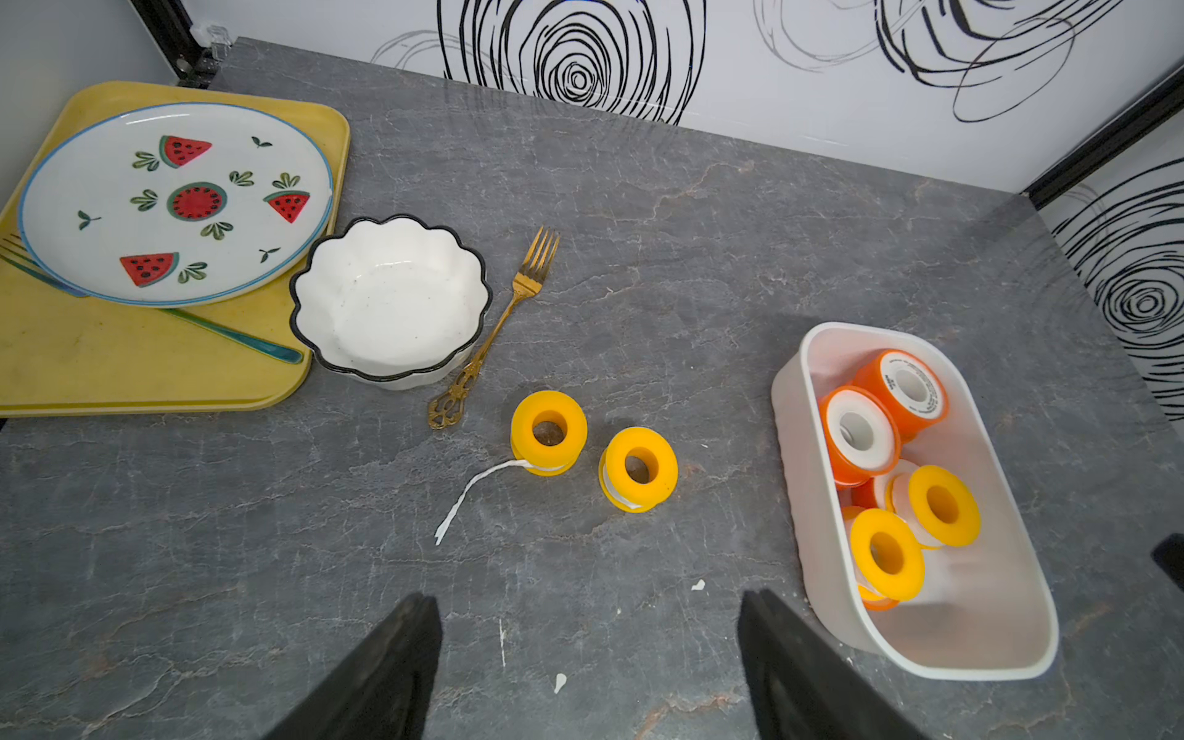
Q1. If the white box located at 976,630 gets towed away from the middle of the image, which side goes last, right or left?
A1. left

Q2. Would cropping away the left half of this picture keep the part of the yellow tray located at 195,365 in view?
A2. no

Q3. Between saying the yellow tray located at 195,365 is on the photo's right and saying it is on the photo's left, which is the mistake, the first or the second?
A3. the first

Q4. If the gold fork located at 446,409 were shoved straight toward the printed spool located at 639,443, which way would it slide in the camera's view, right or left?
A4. right

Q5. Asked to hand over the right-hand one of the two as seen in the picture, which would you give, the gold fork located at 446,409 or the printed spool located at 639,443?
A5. the printed spool

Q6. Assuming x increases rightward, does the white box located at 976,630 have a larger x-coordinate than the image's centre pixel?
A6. yes

